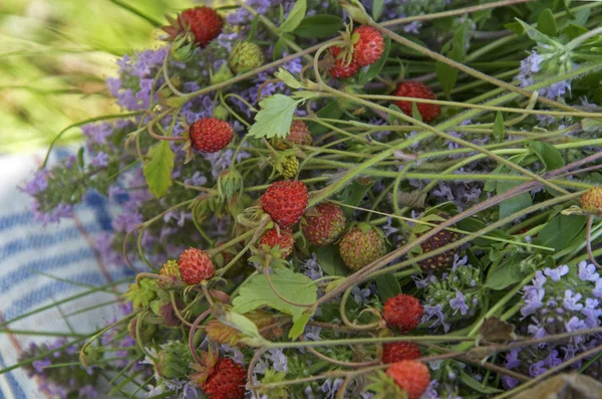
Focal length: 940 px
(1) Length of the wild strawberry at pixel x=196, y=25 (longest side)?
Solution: 1.9 centimeters
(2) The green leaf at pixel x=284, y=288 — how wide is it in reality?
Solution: 2.2 centimeters
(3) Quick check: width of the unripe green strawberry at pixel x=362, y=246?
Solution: 1.4 centimeters
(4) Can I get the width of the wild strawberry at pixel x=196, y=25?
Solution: 1.1 centimeters
